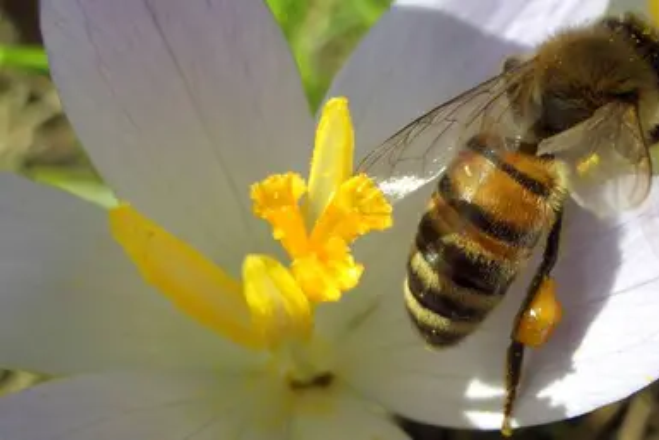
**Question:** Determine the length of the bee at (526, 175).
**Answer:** Approximately 1.3 centimeters.

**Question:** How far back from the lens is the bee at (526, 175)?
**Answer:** Its depth is about 7.3 centimeters.

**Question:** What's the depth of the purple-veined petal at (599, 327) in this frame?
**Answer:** Roughly 7.3 centimeters from the viewpoint.

